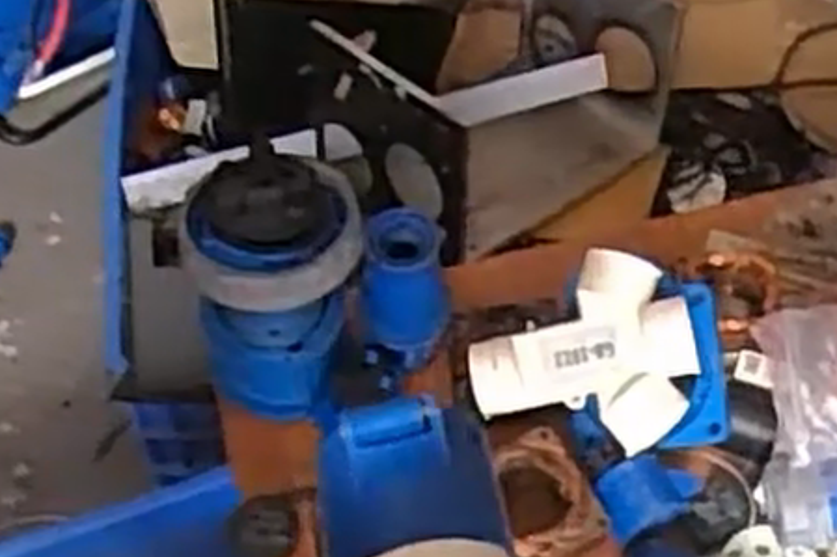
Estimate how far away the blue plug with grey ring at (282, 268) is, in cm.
87.4
